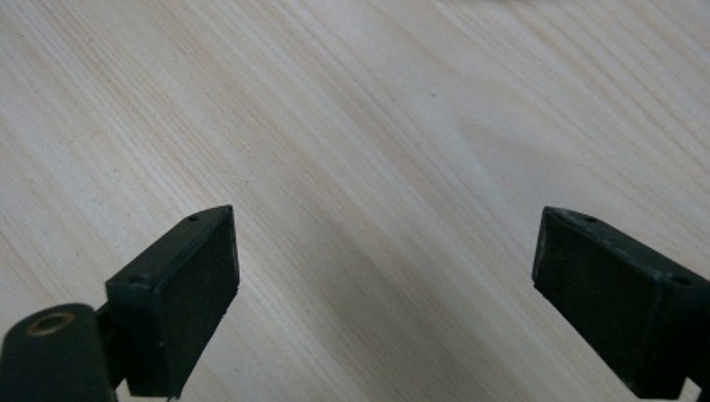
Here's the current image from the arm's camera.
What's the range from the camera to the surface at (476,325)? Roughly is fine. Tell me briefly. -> Depth: 134 mm.
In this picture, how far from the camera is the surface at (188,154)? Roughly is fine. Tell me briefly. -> Estimated at 142 mm.
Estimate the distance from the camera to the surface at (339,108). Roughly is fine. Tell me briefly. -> Somewhere near 145 mm.
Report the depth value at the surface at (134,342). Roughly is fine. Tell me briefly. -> 63 mm or so.
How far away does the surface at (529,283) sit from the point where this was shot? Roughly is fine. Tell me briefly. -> 136 mm, roughly.
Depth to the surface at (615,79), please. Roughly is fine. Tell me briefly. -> Estimated at 146 mm.
